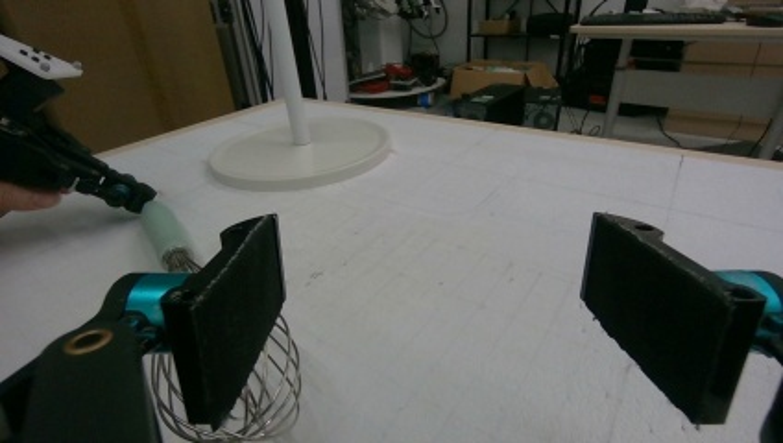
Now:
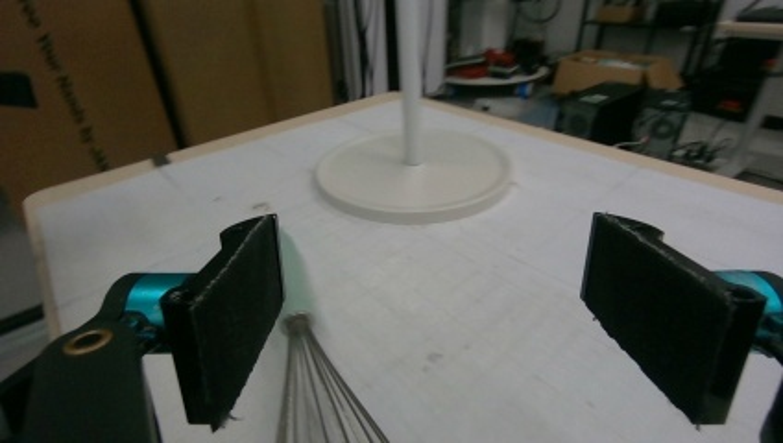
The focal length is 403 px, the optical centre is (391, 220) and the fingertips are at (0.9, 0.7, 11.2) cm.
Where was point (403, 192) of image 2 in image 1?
[293, 165]
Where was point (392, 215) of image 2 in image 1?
[283, 182]
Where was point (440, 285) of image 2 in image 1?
[324, 227]
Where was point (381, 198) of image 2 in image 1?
[271, 172]
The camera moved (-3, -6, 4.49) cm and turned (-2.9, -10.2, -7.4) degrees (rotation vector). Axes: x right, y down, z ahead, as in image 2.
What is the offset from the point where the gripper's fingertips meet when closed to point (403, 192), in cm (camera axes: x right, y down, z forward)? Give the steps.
Same point in image 1: (293, 165)
Lens distortion: small
Corrected for the turn = (293, 165) rotated by (2.9, 10.2, 7.4) degrees = (375, 138)
Disparity in y = 138 - 192 = -54 px
Pixels from centre = 138 - 220 = -82 px
Depth = (focal length * move down - pixels from centre * move ahead) / disparity = (403 * (-6) - (-82) * 4.49) / (-54) = (-2418 - (-368.18)) / (-54) = -2049.82 / (-54) = 38.0 cm
Right of the camera = (x - centre x) * depth / focal length = (403 - 391) * 38.0 / 403 = 1.1 cm
Down from the camera = (y - centre y) * depth / focal length = (192 - 220) * 38.0 / 403 = -2.6 cm
Offset = (right, down, depth) - fingertips = (1.1, -2.6, 38.0) - (0.9, 0.7, 11.2) = (0.2, -3.3, 26.8) cm
Is that point where the fingertips would close? no
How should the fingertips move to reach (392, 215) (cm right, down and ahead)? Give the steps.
Same point in image 1: (283, 182)
Lens distortion: small
Corrected for the turn = (283, 182) rotated by (2.9, 10.2, 7.4) degrees = (363, 154)
Disparity in y = 154 - 215 = -61 px
Pixels from centre = 154 - 220 = -66 px
Depth = (focal length * move down - pixels from centre * move ahead) / disparity = (403 * (-6) - (-66) * 4.49) / (-61) = (-2418 - (-296.34)) / (-61) = -2121.66 / (-61) = 34.8 cm
Right of the camera = (x - centre x) * depth / focal length = (392 - 391) * 34.8 / 403 = 0.1 cm
Down from the camera = (y - centre y) * depth / focal length = (215 - 220) * 34.8 / 403 = -0.4 cm
Offset = (right, down, depth) - fingertips = (0.1, -0.4, 34.8) - (0.9, 0.7, 11.2) = (-0.8, -1.1, 23.6) cm
Is that point where the fingertips would close? no
